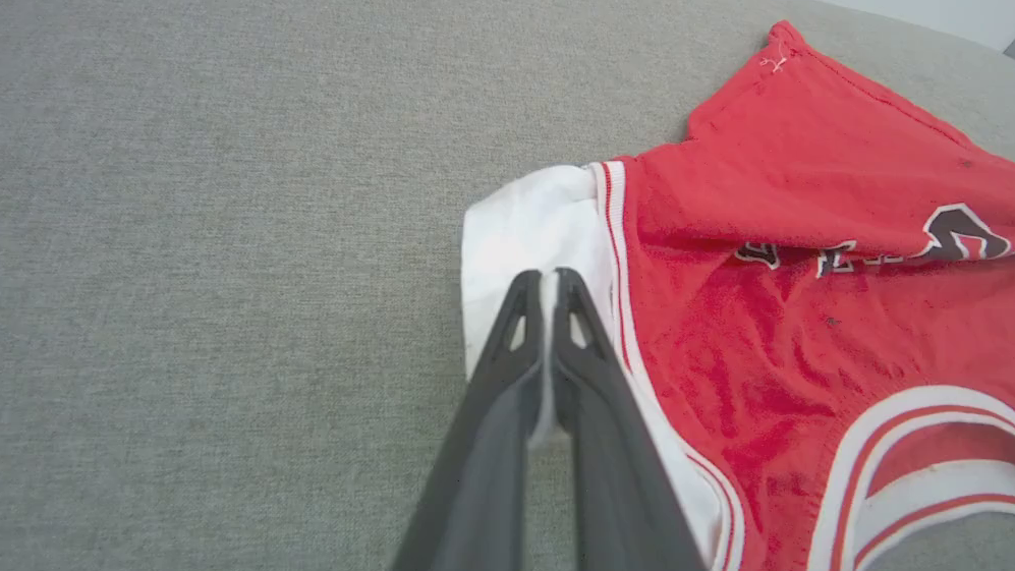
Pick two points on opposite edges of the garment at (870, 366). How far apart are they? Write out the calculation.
Real size ≈ 22.8 cm
Edges: (711, 99), (960, 517)
Apparent size = sqrt((960 - 711)^2 + (517 - 99)^2) = 487 px
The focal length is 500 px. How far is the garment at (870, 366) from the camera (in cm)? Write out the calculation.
Depth = focal length * real size / apparent size = 500 * 22.8 / 487 = 23.4 cm
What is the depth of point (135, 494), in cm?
14.0
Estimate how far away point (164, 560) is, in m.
0.135
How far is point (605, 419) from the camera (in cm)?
7.1
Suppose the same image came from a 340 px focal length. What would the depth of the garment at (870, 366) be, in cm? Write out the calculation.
Depth = focal length * real size / apparent size = 340 * 22.8 / 487 = 15.9 cm
